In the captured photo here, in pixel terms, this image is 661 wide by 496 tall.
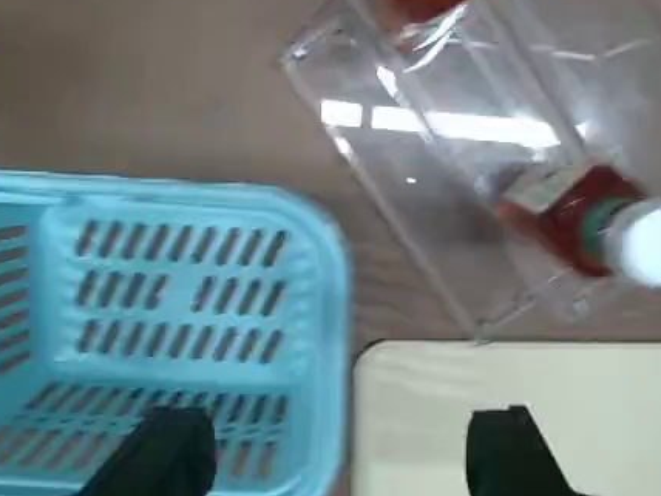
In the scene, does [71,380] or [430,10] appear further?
[71,380]

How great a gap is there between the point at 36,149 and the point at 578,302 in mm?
521

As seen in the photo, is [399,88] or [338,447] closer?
[338,447]

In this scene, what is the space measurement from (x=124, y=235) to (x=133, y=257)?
22 mm

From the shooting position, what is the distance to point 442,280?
0.554 metres

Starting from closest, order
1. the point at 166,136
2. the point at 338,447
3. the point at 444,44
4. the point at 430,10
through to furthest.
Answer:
the point at 430,10
the point at 338,447
the point at 444,44
the point at 166,136

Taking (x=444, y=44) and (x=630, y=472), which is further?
(x=630, y=472)

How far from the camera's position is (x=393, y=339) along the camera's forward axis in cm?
56.8

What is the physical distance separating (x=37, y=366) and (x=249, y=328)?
0.637 feet

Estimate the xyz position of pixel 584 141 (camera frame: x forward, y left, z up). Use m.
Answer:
(0.523, -0.231, 0.097)

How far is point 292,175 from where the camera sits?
55.0cm

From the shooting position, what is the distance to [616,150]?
20.58 inches

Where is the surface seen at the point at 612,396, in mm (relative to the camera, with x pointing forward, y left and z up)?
(558, -273, -144)

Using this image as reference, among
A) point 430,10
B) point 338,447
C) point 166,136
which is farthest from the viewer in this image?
point 166,136

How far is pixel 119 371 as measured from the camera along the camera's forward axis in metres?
0.586

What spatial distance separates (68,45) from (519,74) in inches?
15.86

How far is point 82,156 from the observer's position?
56.2 cm

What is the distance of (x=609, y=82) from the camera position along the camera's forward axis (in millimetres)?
513

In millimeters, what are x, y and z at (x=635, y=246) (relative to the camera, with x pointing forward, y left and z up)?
(266, -142, 1)

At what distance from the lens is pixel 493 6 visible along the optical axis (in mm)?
510

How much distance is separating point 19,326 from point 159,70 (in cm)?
25.9

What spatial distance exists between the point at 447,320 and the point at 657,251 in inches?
12.08

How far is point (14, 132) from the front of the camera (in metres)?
0.563
